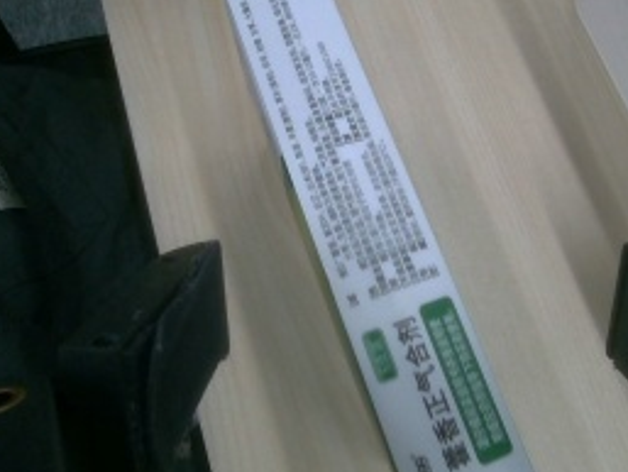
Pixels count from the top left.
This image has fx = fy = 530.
**Question:** The surface at (323, 15) closer than the surface at (267, 155)?
a. Yes
b. No
**Answer:** a. Yes

**Question:** Quick one: how much further out is the surface at (553, 240) than the box at (377, 236)?
a. 13.9in
b. 7.2in
c. 1.9in
d. 3.7in
**Answer:** d. 3.7in

**Question:** How far into the scene is the surface at (612, 77), counting from the camera?
a. 20.1in
b. 9.1in
c. 13.6in
**Answer:** b. 9.1in

**Question:** how far away is the surface at (69, 172) from the camera in this shot
a. 12.4in
b. 58.2in
c. 20.8in
d. 34.8in
**Answer:** a. 12.4in

